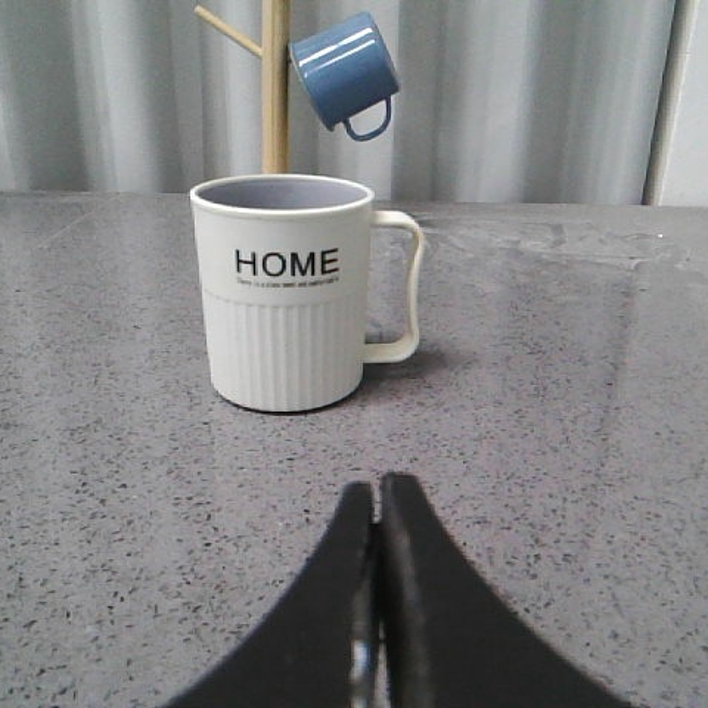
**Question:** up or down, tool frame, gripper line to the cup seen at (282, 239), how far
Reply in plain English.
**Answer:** On the wrist cam picture, the cup seen at (282, 239) is away from where the fingers aim, vertically, by 0.6 centimeters up.

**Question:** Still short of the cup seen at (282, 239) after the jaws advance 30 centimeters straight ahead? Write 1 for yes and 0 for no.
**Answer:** 0

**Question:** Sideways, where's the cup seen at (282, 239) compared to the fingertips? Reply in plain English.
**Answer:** The side-to-side move that centers the gripper on the cup seen at (282, 239) is 3.9 centimeters to the left.

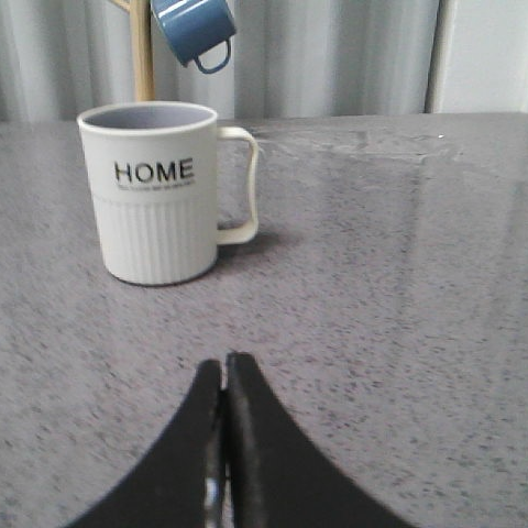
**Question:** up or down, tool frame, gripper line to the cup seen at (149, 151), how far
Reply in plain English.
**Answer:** On the wrist cam picture, the cup seen at (149, 151) is away from where the fingers aim, vertically, by 2.1 centimeters up.

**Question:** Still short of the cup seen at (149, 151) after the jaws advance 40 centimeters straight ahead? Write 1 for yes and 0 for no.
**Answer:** 0

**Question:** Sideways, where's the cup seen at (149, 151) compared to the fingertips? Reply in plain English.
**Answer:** The side-to-side move that centers the gripper on the cup seen at (149, 151) is 4.1 centimeters to the left.

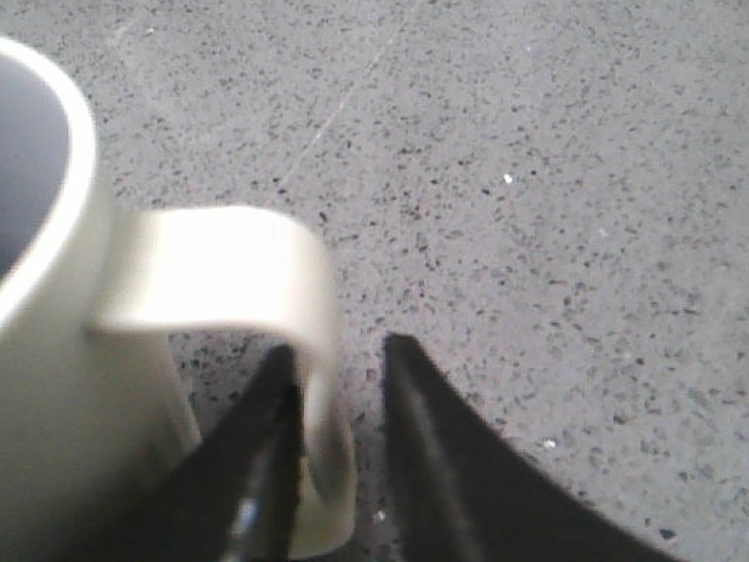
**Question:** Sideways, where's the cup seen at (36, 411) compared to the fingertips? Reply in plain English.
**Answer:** The side-to-side move that centers the gripper on the cup seen at (36, 411) is 2.6 centimeters to the left.

